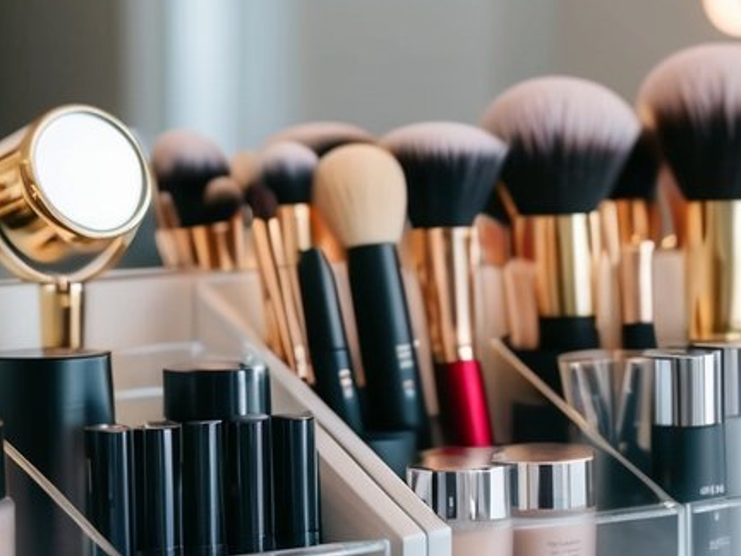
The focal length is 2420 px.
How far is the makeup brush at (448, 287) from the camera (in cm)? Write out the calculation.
Edge pixels: (431, 121), (491, 445)
Actual size across the line of sight ≈ 13.9 cm
Size in the image = √((491 - 431)² + (445 - 121)²) = 330 px
Distance = focal length · actual size / size in the image = 2420 · 13.9 / 330 = 101.9 cm
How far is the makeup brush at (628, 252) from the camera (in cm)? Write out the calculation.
Edge pixels: (641, 129), (634, 351)
Actual size across the line of sight ≈ 10.3 cm
Size in the image = √((641 - 634)² + (351 - 129)²) = 222 px
Distance = focal length · actual size / size in the image = 2420 · 10.3 / 222 = 112.3 cm
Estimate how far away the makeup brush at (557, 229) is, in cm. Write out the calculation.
Edge pixels: (543, 77), (600, 347)
Actual size across the line of sight ≈ 12.1 cm
Size in the image = √((600 - 543)² + (347 - 77)²) = 276 px
Distance = focal length · actual size / size in the image = 2420 · 12.1 / 276 = 106.1 cm
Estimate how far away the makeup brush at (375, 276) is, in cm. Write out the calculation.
Edge pixels: (356, 143), (382, 437)
Actual size across the line of sight ≈ 12.0 cm
Size in the image = √((382 - 356)² + (437 - 143)²) = 295 px
Distance = focal length · actual size / size in the image = 2420 · 12.0 / 295 = 98.4 cm
